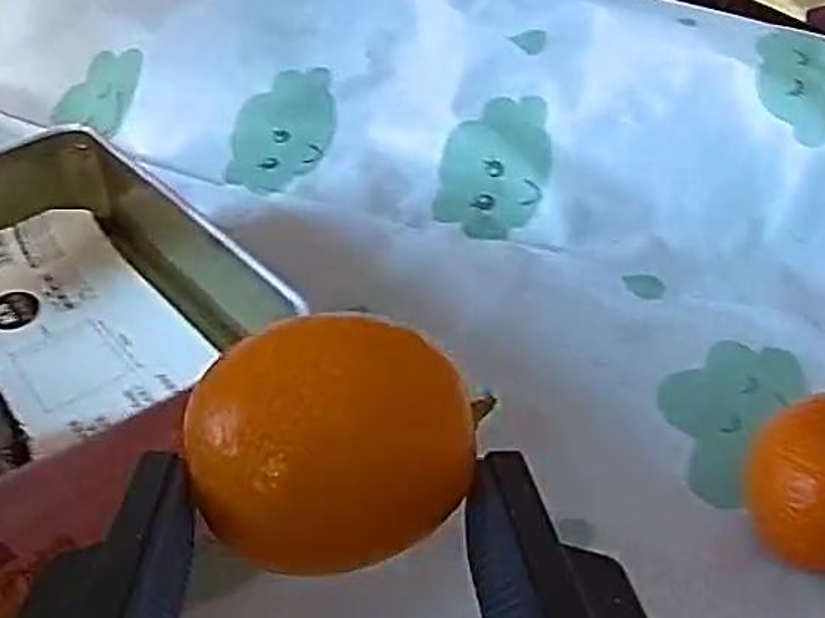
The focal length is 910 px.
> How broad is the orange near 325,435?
3.7 cm
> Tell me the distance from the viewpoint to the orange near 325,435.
10.8 cm
